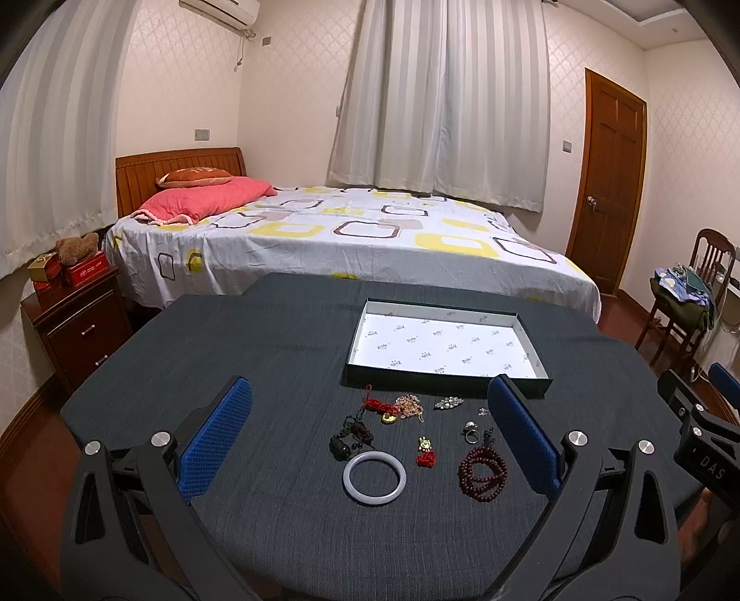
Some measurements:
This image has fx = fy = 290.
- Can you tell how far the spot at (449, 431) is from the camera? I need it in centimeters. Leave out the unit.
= 33.5
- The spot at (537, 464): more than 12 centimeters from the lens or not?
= No.
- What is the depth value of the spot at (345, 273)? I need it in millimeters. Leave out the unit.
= 812
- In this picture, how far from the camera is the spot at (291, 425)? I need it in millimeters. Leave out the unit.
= 330
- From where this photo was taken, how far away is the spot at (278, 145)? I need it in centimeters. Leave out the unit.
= 200.5
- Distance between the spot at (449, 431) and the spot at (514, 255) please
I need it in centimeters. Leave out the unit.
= 67.1
